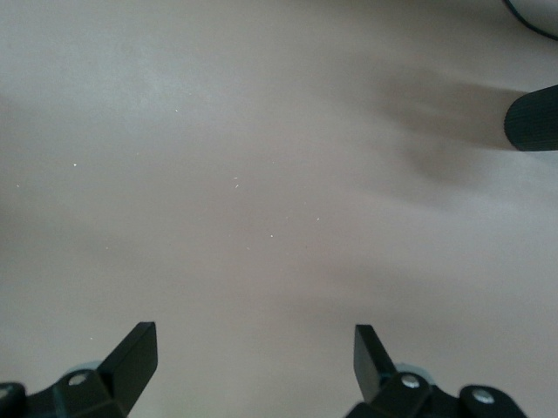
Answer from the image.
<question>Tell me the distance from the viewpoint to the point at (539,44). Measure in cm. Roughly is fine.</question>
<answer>Roughly 54 cm.</answer>
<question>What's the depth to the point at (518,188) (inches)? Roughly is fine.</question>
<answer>Roughly 23 in.</answer>
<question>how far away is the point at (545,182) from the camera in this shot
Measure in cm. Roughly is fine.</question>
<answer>Roughly 57 cm.</answer>
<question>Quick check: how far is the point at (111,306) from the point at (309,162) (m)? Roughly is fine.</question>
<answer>Roughly 0.43 m.</answer>
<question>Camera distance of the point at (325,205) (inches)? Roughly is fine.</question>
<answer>Roughly 22 in.</answer>
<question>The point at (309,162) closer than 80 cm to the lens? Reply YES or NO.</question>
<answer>YES.</answer>
